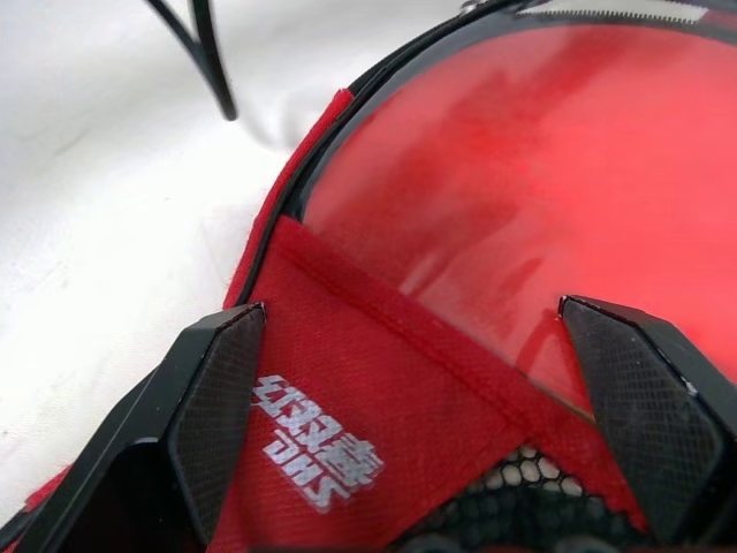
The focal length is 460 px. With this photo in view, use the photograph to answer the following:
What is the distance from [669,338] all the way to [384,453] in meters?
0.054

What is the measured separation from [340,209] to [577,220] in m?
0.061

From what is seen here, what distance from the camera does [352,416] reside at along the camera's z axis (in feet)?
0.307

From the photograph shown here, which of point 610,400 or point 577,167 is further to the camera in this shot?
point 577,167

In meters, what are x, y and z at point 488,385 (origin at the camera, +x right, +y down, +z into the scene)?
(0.026, 0.023, 0.094)

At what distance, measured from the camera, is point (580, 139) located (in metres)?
0.126

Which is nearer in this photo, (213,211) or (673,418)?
(673,418)

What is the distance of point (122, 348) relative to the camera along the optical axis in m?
0.143

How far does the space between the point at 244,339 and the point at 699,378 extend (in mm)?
75

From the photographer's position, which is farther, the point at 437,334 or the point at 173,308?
the point at 173,308

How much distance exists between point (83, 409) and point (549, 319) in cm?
13.1

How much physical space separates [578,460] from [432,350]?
35mm

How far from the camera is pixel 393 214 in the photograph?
0.121m

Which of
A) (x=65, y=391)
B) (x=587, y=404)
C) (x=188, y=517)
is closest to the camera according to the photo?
(x=188, y=517)

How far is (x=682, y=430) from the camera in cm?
6.4

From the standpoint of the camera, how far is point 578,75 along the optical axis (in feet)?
0.454

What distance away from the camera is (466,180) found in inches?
4.88

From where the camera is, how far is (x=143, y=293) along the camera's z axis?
155 millimetres

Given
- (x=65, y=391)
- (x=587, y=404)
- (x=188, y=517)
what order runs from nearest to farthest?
1. (x=188, y=517)
2. (x=587, y=404)
3. (x=65, y=391)

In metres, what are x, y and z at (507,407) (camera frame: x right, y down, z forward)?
(0.029, 0.027, 0.091)

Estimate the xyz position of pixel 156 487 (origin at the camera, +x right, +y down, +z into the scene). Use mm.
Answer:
(-28, 29, 62)

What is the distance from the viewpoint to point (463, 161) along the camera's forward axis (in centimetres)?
12.7
